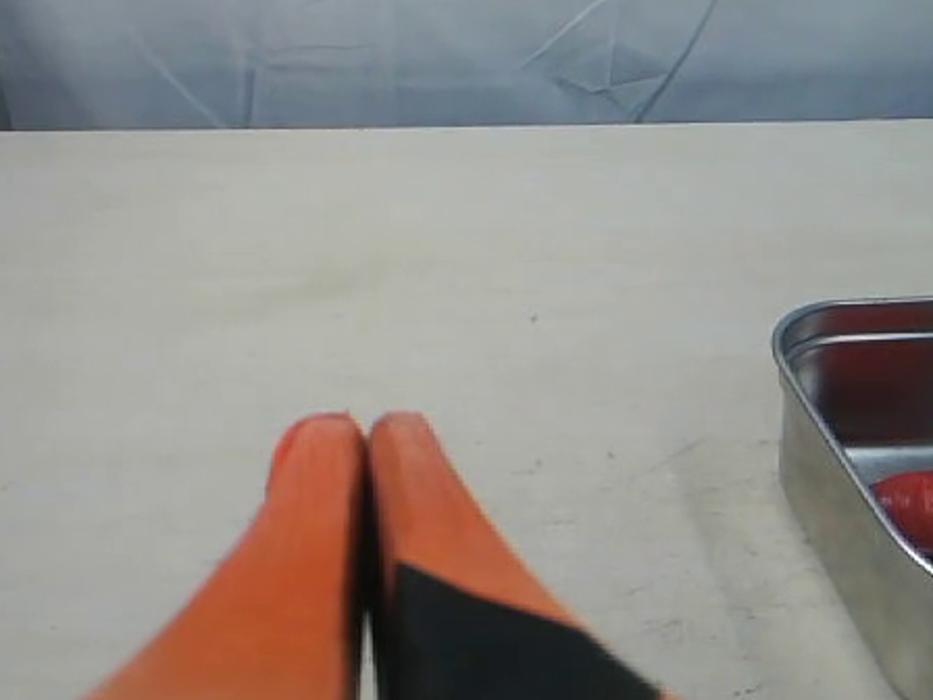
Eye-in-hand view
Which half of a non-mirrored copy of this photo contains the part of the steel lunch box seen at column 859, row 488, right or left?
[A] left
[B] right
B
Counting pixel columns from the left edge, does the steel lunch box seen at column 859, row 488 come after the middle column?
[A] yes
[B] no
A
